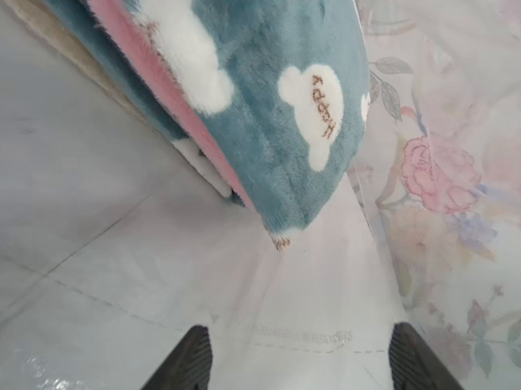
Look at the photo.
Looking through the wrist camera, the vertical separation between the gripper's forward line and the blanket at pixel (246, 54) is 0.059 metres up.
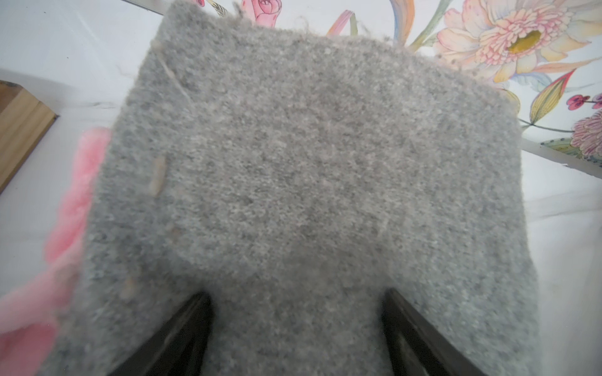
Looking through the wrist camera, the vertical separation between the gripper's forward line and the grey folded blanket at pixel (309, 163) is 0.048 metres up.
